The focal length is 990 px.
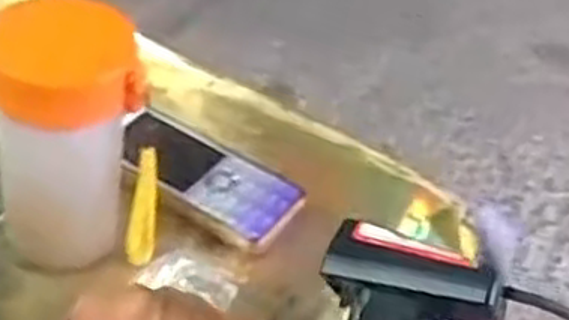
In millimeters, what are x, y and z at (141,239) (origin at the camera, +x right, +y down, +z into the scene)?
(-73, 41, 504)

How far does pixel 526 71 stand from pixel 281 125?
116.1cm

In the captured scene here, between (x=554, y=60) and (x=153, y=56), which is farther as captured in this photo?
(x=554, y=60)

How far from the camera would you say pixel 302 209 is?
55.8 cm

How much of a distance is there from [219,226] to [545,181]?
104.0 cm

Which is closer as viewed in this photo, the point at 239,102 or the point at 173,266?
the point at 173,266

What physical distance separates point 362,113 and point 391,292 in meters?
1.201

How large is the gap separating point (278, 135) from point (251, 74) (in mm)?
1010

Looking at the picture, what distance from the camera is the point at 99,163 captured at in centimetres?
47.7

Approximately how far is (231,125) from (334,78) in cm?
103.7

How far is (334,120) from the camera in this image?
1587 mm

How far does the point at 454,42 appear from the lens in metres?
1.759

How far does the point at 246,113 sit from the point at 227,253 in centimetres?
11.5

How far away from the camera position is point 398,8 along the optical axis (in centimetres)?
190.3

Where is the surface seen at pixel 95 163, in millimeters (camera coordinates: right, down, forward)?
(-92, 1, 477)

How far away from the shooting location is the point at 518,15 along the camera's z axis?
1.870 metres

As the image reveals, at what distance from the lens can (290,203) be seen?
556 mm

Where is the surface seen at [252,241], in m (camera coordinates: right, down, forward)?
(-0.017, 0.044, 0.535)

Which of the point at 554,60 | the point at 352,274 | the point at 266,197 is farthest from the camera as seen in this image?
the point at 554,60

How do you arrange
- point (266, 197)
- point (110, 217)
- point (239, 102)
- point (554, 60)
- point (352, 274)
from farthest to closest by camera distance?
point (554, 60) > point (239, 102) > point (266, 197) > point (110, 217) > point (352, 274)

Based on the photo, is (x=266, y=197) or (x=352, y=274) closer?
(x=352, y=274)

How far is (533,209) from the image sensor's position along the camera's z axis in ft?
4.762

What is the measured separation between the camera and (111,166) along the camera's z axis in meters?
0.479
